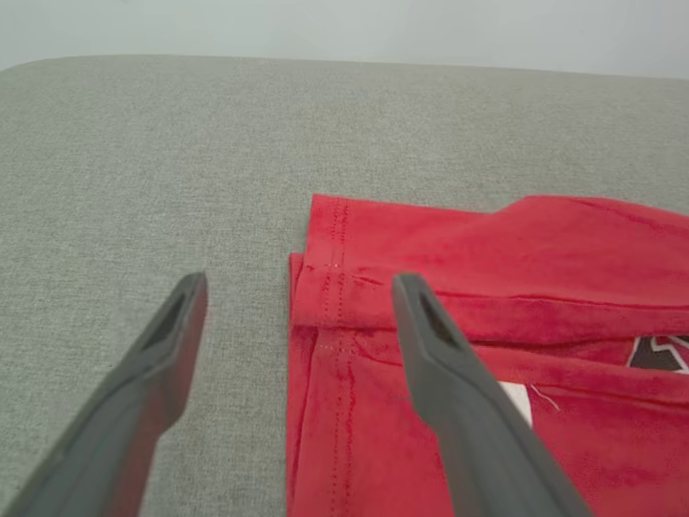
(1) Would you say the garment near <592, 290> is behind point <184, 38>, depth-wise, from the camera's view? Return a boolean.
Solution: false
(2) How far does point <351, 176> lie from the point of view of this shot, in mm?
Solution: 267 millimeters
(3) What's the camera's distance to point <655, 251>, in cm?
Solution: 21.9 centimeters
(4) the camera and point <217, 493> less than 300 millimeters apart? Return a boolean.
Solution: true
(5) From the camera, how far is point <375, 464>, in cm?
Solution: 16.1 centimeters
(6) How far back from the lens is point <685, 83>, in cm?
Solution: 43.3 centimeters
